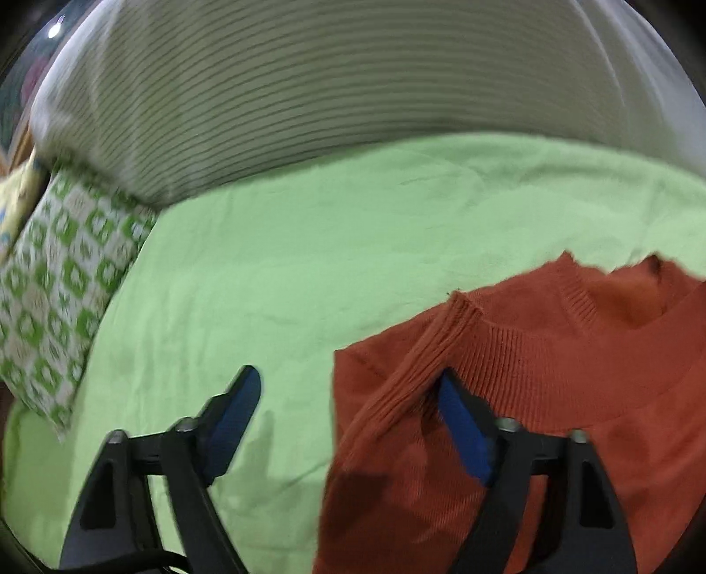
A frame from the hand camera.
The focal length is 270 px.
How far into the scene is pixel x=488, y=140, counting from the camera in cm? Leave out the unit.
16.5
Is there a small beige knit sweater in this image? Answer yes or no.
no
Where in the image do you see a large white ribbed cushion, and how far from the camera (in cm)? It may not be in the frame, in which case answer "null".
x=331, y=84, 16.6 cm
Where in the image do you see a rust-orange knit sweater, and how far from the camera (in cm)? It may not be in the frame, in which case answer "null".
x=552, y=380, 10.5 cm
